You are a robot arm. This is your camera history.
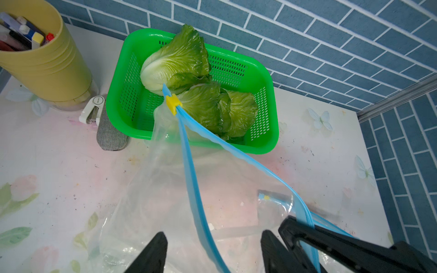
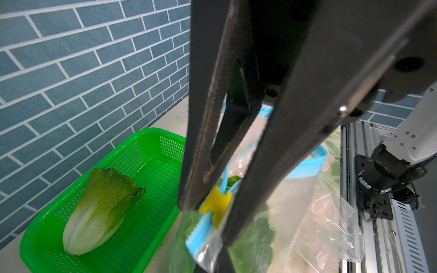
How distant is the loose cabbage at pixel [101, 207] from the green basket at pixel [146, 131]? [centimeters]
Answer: about 22.7 centimetres
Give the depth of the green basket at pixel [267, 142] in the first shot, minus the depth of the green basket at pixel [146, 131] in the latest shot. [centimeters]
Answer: -11.4 centimetres
